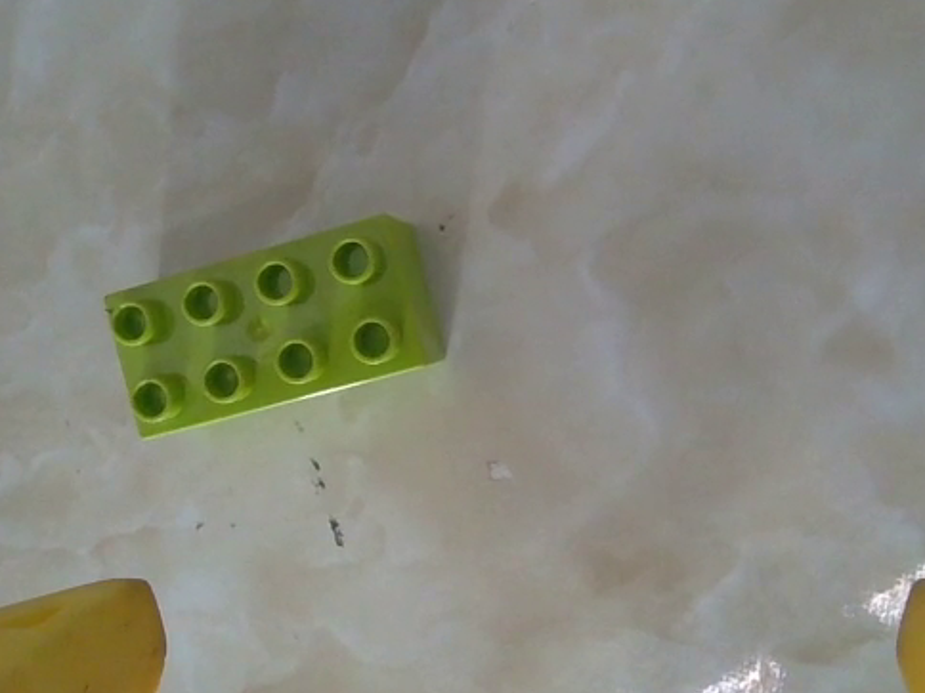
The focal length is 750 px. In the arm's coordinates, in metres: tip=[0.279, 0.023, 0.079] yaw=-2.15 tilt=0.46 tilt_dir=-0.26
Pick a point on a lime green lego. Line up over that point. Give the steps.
Lime green lego: pixel (325, 312)
Going straight down, the gripper lands at: (579, 490)
Error right in the picture ≈ -0.049 m
Error up in the picture ≈ 0.038 m
Picture right, in the arm's axes = (cos(yaw), sin(yaw)) = (cos(-2.15), sin(-2.15)) = (-0.547, -0.837)
Picture up, in the arm's axes = (-sin(yaw), cos(yaw)) = (0.837, -0.547)
Move = error right × picture right + error up × picture up = -0.049 × (-0.547, -0.837) + 0.038 × (0.837, -0.547) = (0.059, 0.020) m
Goal = tip + move = (0.279, 0.023) + (0.059, 0.020) = (0.338, 0.043) m
Distance to move = √(0.059² + 0.020²) = 0.062 m
Lined up before the move (within 0.02 m)? 0.062 ≥ 0.02, so no
